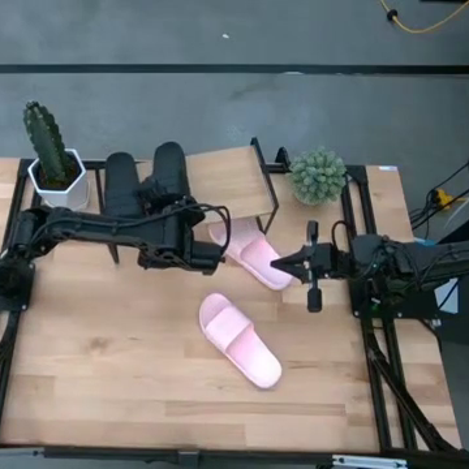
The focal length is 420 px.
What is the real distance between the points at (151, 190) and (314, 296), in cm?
37.8
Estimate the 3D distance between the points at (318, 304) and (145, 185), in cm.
40.7
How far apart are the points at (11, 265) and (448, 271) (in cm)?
90.2
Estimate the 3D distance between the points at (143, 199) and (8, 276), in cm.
35.6
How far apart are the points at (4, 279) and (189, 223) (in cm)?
42.7
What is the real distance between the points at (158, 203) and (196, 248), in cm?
13.0
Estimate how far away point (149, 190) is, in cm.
78.7
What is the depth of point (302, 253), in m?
0.85
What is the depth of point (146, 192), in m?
0.79
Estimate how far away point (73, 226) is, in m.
0.68
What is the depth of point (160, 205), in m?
0.84
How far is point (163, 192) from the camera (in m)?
0.80
